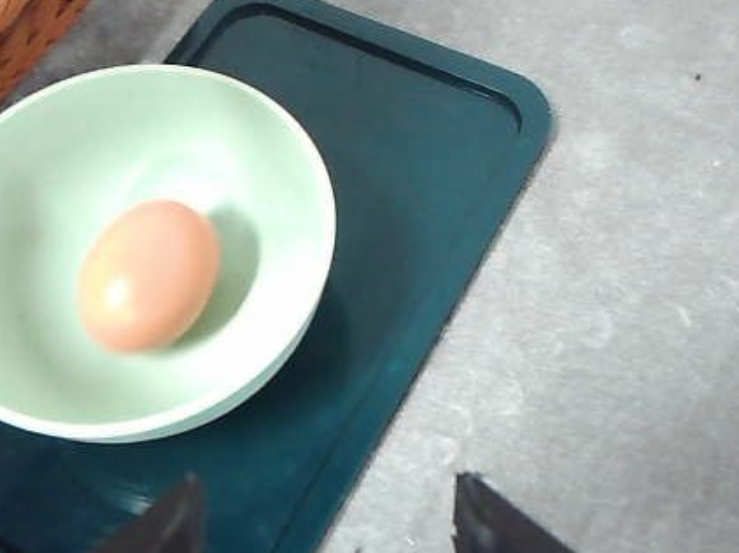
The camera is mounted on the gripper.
Input: If the egg at (147, 273) were nudged toward the picture's centre line, which way would it travel, left or right?
Output: right
Input: Scanning this image left to right, as in English, would you reach the egg at (147, 273) before or after the centre?
Output: before
